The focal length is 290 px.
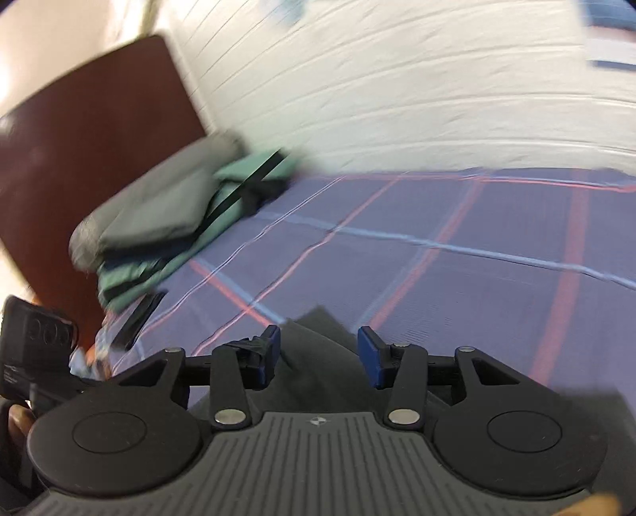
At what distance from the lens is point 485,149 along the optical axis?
0.424 metres

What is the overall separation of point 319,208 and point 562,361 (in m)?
0.432

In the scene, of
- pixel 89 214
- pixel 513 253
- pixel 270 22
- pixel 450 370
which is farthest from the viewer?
pixel 89 214

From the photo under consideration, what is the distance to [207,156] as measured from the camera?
825 millimetres

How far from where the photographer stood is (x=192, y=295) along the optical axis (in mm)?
435

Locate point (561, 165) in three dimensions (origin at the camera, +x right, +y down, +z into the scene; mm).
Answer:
(382, -147, 335)

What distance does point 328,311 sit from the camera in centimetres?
28.8

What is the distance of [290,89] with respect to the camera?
2.066 ft

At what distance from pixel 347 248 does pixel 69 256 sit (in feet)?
2.849

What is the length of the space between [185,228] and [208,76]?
0.593 m

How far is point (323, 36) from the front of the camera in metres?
0.473

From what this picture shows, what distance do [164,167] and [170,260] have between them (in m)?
0.382

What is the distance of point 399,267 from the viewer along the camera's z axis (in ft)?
0.976

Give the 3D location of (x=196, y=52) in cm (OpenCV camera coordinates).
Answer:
(-39.8, -67.3, 73.8)

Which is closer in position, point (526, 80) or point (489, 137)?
point (526, 80)

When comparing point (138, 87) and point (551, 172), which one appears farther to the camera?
point (138, 87)

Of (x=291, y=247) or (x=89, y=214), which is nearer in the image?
(x=291, y=247)

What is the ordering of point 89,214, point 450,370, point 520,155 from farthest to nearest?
point 89,214 → point 520,155 → point 450,370

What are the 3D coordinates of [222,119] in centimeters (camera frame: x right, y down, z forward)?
(-32.6, -47.4, 89.9)

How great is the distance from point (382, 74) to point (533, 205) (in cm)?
35.8

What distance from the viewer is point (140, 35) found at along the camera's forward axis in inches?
30.97

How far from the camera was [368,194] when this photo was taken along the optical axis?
1.569 feet

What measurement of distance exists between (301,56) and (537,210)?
21.86 inches
